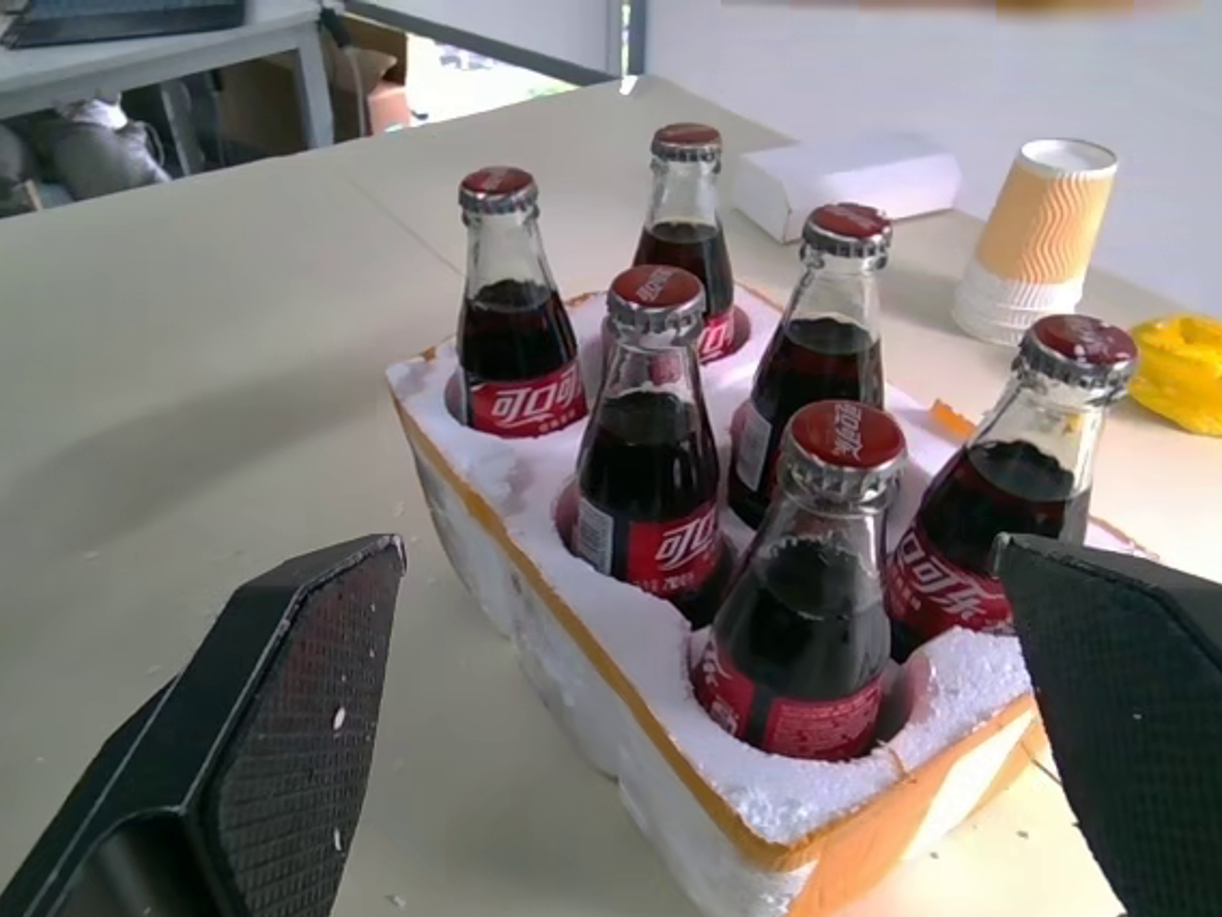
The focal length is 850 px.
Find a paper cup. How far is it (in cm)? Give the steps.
Position in the image: (1040, 242)
Edge pixels: (998, 343), (1082, 140)
Span in the image = √((1082 − 998)² + (343 − 140)²) = 220 px
Actual span ≈ 13.1 cm
Depth = focal length × actual span / span in the image = 850 × 13.1 / 220 = 50.6 cm
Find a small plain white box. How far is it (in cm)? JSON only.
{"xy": [842, 181], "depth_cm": 62.4}
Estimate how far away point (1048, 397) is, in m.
0.22
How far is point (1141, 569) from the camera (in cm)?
8.1
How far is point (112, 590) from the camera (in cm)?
40.3
